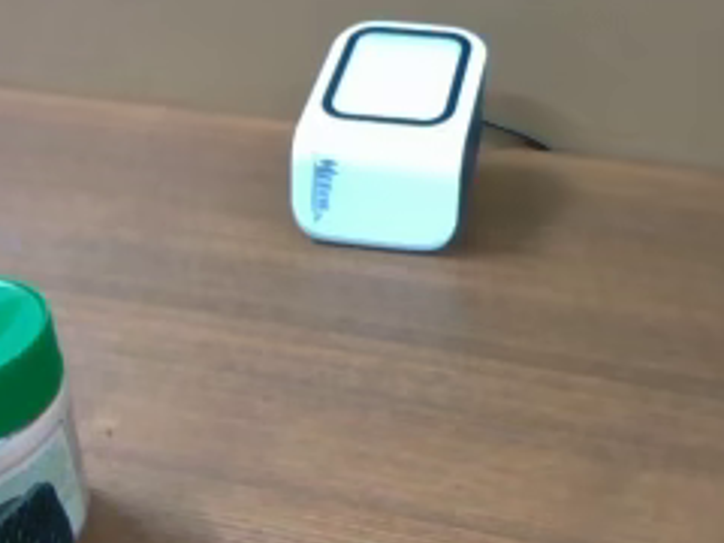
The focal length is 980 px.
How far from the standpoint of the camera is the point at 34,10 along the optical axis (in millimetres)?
718

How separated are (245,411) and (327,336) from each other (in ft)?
0.199

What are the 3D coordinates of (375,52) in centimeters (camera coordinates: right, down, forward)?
(0.9, -12.4, 55.5)

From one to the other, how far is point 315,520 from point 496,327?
13.9 centimetres

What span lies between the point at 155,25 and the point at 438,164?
287mm

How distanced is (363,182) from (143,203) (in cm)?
14.4

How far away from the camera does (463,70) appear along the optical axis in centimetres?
53.7

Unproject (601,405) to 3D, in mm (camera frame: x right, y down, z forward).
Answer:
(101, 56, 405)

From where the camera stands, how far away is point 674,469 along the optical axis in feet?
1.211

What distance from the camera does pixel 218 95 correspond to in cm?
70.2

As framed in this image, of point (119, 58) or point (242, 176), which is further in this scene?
point (119, 58)

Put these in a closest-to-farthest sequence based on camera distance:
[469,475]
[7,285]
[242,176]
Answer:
[7,285] → [469,475] → [242,176]

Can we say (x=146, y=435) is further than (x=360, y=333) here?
No

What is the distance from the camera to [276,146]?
2.132ft

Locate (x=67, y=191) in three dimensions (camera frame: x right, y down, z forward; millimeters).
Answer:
(-165, -48, 601)

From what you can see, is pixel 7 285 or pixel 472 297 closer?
pixel 7 285

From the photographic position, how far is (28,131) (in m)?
0.680

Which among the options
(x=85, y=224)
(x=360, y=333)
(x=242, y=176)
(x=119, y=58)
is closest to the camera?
(x=360, y=333)

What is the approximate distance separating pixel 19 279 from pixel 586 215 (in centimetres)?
29.7

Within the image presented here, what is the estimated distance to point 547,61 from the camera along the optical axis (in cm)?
60.8

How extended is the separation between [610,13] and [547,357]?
0.826 ft

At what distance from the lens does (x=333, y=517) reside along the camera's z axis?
1.184 feet

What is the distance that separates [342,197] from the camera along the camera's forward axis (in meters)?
0.519
